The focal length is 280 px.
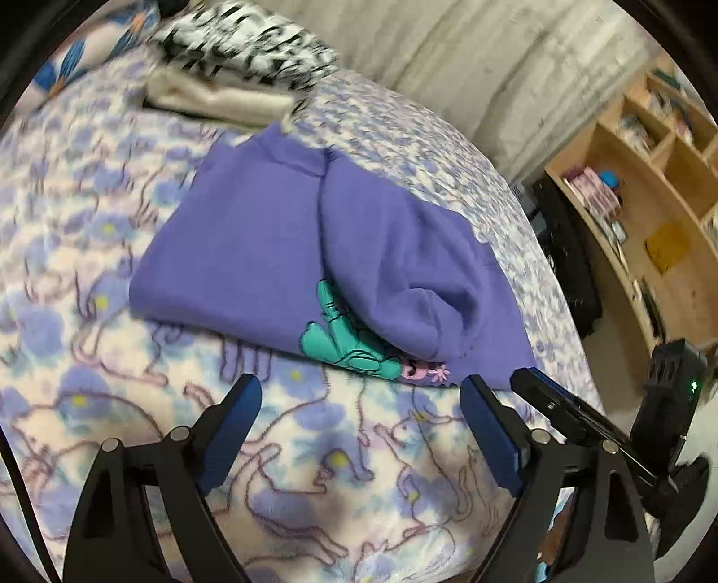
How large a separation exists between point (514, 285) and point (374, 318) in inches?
19.27

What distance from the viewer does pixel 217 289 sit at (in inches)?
7.32

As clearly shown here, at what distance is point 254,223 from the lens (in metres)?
0.236

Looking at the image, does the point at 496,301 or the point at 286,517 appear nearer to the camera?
the point at 286,517

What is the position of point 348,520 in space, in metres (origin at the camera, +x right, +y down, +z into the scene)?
(-0.007, 0.150, 0.148)

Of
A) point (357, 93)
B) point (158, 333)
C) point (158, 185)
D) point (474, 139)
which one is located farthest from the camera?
point (474, 139)

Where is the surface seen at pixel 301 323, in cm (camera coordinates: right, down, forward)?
(-4.2, 1.4, 20.5)

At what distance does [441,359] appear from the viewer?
237mm

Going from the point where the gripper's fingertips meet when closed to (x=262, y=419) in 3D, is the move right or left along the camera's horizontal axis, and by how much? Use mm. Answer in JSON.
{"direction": "left", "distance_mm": 66}

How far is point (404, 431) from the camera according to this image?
224mm

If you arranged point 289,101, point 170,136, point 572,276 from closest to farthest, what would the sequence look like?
point 170,136 → point 289,101 → point 572,276

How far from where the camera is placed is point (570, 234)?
3.172 feet

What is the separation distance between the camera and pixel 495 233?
0.638 meters

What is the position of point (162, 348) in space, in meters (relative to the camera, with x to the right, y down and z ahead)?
(-0.140, 0.032, 0.160)

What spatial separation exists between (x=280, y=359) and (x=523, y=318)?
1.645 ft

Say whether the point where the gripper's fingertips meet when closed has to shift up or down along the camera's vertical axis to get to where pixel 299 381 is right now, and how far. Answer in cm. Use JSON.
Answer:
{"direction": "down", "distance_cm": 2.5}

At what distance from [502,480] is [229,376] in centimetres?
17.7

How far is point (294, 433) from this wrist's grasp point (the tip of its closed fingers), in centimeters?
8.7

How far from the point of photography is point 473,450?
0.247 m

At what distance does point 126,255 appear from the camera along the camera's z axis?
172mm

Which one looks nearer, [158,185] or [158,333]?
[158,333]

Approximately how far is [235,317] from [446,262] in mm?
228

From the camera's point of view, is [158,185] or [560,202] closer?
[158,185]

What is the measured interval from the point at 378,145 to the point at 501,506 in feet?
2.128

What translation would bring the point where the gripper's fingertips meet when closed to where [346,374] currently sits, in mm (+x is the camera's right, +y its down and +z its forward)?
(-9, 25, 99)

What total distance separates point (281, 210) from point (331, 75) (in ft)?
2.627

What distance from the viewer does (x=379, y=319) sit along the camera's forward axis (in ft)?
0.693
